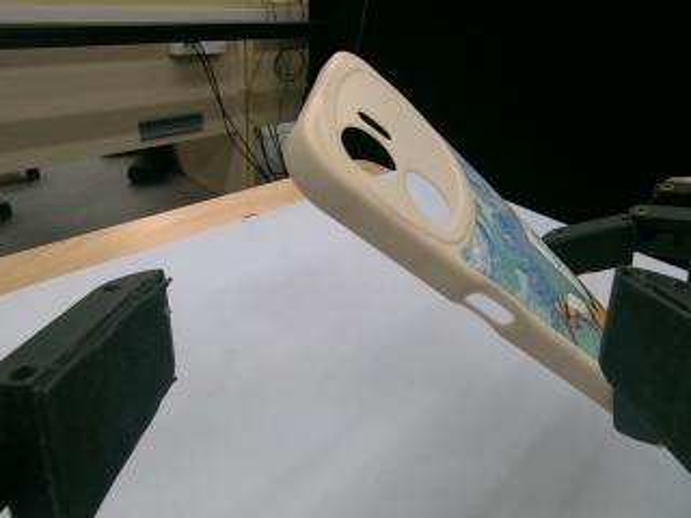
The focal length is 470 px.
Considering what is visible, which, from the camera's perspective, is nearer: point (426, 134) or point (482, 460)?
point (426, 134)

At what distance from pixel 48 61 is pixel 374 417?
4.284ft

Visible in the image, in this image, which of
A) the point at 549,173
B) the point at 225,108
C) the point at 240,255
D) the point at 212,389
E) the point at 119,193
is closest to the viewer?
the point at 212,389

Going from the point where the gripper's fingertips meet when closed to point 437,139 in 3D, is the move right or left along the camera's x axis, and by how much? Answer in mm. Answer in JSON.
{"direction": "right", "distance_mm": 23}

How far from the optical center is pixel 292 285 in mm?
388

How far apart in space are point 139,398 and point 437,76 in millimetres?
1526

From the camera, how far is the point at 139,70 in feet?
4.324

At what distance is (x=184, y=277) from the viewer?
38.5 centimetres

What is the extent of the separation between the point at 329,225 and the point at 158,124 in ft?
3.862

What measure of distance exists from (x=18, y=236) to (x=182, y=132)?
2.124ft

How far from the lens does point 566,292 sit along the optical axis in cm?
15.8

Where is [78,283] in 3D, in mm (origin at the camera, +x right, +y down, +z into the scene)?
(-211, 20, 363)

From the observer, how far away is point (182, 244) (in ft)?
1.401

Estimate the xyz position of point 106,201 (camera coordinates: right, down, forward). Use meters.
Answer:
(-0.918, -0.221, 1.772)

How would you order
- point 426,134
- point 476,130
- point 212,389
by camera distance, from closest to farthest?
1. point 426,134
2. point 212,389
3. point 476,130

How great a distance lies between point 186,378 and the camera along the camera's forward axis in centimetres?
29.5

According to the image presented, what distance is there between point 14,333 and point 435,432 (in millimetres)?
287

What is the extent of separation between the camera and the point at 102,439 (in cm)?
7.0

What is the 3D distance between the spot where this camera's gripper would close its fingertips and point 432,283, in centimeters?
1.7

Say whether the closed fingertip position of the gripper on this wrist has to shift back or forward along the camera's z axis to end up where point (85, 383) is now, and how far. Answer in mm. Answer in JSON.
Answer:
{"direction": "back", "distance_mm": 48}

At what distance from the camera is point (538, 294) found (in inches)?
5.50

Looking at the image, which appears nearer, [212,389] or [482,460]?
[482,460]

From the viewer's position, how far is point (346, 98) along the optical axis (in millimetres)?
130

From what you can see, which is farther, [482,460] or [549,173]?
[549,173]

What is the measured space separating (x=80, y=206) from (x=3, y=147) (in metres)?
0.571

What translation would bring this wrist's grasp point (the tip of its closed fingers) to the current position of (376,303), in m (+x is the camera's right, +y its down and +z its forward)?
(0.017, 0.029, 0.267)

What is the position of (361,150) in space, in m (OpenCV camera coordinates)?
(0.054, -0.366, 1.569)
